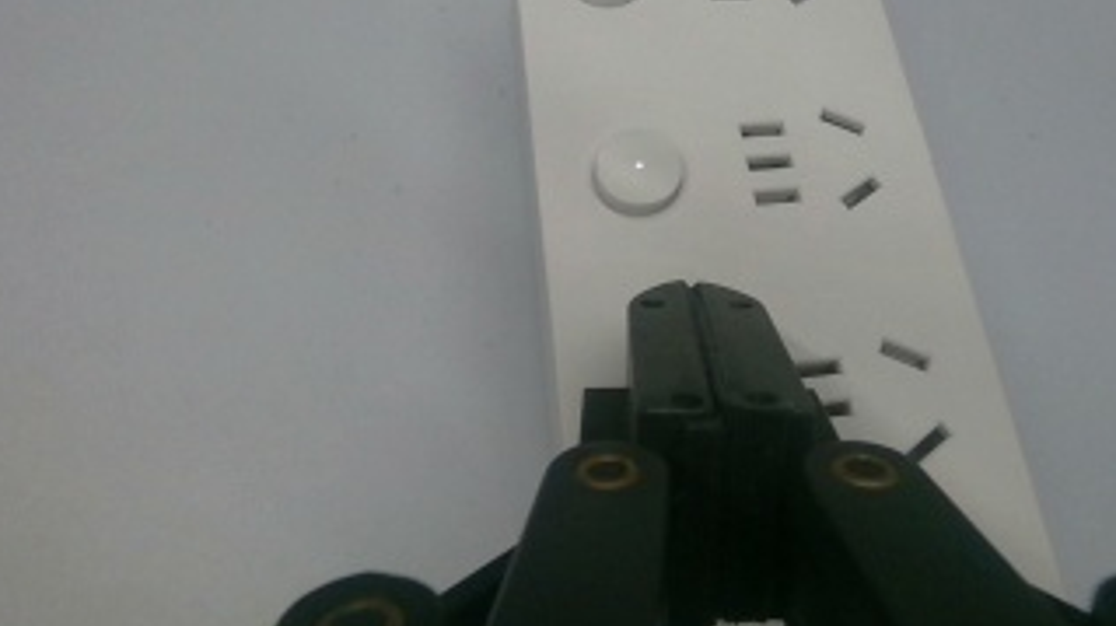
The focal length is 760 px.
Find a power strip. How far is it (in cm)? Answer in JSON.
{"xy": [736, 173], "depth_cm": 12.4}
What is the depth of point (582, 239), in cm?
11.9
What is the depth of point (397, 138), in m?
0.16
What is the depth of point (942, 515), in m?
0.06
